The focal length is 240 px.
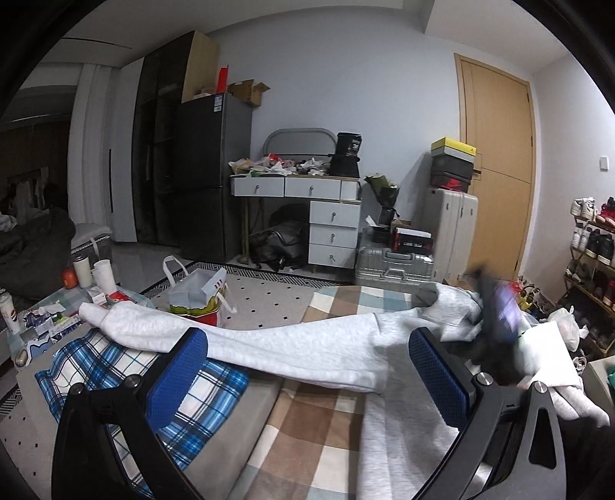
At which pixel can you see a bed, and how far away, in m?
[308,442], 0.213 m

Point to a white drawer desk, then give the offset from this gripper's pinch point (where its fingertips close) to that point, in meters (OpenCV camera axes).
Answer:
[332, 225], offset (0.182, -0.272, 1.380)

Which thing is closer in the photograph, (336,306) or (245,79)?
(336,306)

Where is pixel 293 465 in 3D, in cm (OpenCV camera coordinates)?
(-1.2, 21.5, 18.6)

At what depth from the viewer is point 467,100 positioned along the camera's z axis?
1.256 m

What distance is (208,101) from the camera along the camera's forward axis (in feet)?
4.478

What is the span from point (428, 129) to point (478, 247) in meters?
1.075

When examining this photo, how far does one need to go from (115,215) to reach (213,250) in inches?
56.43

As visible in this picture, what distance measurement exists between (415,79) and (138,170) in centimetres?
259.5

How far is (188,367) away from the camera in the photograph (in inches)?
3.58

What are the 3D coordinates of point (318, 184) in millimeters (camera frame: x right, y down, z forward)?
(92, -493, 1445)

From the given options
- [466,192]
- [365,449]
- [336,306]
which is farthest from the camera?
[466,192]

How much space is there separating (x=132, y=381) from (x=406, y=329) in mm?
428

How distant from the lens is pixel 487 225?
158.4 centimetres

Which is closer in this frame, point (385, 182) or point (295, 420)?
point (295, 420)

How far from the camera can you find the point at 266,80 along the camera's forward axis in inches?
63.83

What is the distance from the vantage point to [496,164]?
1377 mm

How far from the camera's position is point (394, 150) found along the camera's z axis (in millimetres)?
1606

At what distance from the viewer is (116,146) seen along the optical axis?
5.597ft

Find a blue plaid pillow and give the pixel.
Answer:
(115, 369)
